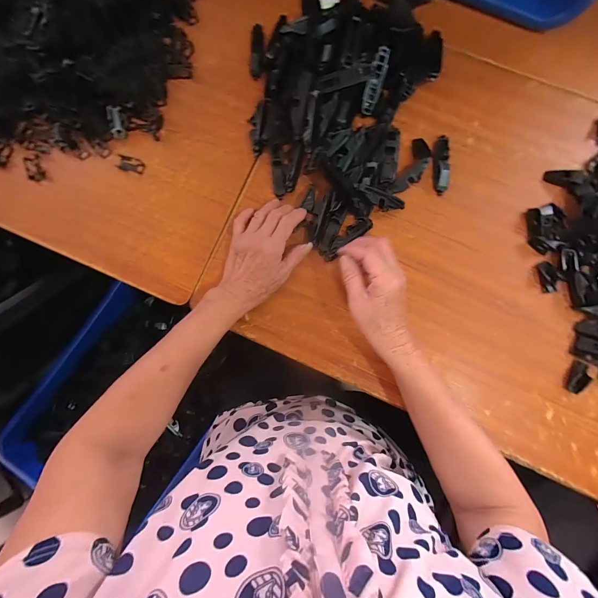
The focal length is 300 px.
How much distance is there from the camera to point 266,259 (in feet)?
1.22

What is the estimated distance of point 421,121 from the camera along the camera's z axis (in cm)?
43.1

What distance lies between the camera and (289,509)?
8.83 inches

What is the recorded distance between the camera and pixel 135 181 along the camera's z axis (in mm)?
445

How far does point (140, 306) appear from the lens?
29.60 inches

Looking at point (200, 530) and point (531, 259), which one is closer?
point (200, 530)

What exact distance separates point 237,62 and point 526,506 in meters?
0.67

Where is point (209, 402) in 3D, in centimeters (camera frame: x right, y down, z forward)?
(-21.6, 24.8, 72.5)

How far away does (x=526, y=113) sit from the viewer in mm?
422

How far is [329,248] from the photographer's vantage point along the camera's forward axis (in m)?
0.41

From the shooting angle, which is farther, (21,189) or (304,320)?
(21,189)

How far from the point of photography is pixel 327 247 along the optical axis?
406 mm

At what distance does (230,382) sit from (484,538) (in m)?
0.56

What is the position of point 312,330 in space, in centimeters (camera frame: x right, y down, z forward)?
(1.8, 4.2, 41.2)

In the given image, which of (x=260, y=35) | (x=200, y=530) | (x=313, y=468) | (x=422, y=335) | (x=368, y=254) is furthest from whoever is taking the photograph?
(x=260, y=35)

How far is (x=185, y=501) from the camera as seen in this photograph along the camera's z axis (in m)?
0.26

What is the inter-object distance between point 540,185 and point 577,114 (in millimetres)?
107

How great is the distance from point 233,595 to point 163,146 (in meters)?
0.51

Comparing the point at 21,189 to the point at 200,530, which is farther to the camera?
the point at 21,189

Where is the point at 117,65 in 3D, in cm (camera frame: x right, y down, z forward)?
(-26.9, -34.7, 44.5)

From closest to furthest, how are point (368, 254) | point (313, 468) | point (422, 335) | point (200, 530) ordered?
point (200, 530)
point (313, 468)
point (368, 254)
point (422, 335)

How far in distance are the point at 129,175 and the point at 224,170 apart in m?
0.14

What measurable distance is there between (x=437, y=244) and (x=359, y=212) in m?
0.12
